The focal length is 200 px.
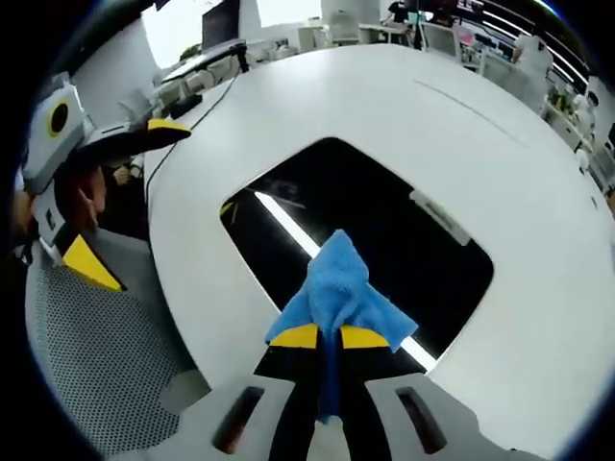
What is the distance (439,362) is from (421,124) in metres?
0.294

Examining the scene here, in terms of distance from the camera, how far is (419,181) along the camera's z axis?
18.8 cm

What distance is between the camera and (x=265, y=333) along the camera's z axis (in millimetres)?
134

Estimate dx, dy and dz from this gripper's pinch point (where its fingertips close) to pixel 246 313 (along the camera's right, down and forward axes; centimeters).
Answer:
(-6.8, 0.7, 1.5)

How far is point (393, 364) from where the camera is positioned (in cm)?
6.5

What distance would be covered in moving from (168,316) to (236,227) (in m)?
0.114

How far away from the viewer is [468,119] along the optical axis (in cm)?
25.4

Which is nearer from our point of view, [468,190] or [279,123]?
[468,190]

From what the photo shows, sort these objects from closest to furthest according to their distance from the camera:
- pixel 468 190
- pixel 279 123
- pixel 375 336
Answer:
pixel 375 336, pixel 468 190, pixel 279 123

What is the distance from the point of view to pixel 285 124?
25.7 centimetres

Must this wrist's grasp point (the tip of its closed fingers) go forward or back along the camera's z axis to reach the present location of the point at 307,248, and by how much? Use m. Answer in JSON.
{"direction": "forward", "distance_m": 0.032}

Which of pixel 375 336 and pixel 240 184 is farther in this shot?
pixel 240 184

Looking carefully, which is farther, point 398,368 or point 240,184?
point 240,184

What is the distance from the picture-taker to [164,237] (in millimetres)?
186

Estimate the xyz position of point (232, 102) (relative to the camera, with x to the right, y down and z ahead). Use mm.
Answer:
(-187, -280, 338)

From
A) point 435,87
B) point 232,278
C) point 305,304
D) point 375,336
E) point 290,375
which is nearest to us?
point 290,375

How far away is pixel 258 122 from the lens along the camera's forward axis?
10.65 inches

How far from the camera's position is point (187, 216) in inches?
7.69

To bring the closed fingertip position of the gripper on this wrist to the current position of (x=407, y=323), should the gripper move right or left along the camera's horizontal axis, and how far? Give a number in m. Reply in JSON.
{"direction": "right", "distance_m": 0.048}

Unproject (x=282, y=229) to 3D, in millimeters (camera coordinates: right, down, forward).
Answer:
(-32, -4, 170)

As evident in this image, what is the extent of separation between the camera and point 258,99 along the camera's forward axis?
0.323 meters

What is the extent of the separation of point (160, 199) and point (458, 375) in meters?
0.386

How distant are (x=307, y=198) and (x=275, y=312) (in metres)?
0.103

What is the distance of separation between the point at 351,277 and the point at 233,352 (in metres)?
0.109

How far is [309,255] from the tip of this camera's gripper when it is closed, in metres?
0.051

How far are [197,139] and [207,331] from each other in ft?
1.005

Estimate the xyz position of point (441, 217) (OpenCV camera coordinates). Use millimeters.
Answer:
(111, -15, 161)
